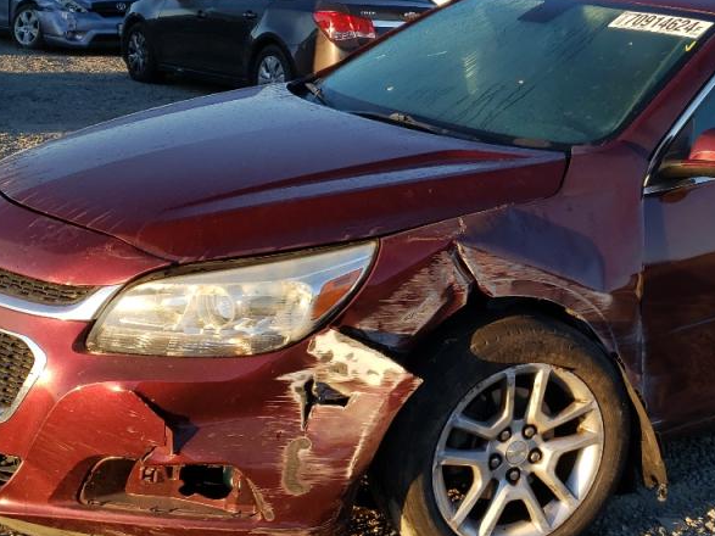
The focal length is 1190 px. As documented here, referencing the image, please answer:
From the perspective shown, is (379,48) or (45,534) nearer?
(45,534)

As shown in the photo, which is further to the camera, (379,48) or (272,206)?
(379,48)

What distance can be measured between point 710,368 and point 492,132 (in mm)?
1025

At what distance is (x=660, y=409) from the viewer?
361 cm

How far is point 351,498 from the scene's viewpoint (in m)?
3.12

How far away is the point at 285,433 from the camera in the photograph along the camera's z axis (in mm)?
3038

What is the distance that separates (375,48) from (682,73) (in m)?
1.51

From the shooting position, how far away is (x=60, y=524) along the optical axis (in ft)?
10.2

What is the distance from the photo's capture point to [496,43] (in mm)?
4319

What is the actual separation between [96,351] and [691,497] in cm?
204

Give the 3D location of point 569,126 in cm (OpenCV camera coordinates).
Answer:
(66, -45, 370)

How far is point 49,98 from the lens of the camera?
41.2 ft

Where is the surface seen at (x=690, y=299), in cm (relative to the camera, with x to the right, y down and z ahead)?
(102, 9, 357)

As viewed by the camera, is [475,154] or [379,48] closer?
[475,154]

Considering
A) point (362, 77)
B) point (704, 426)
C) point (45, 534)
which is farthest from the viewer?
point (362, 77)

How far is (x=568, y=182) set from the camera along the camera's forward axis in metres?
3.41

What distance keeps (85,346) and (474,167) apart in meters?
1.16

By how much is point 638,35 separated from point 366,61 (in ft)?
3.89

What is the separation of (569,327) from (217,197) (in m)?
1.04

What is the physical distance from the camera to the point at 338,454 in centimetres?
306

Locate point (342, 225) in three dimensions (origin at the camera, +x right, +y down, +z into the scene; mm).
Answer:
(-35, -109, 3135)

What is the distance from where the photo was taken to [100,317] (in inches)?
120

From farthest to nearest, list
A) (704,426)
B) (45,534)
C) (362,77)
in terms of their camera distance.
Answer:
(362,77) > (704,426) > (45,534)
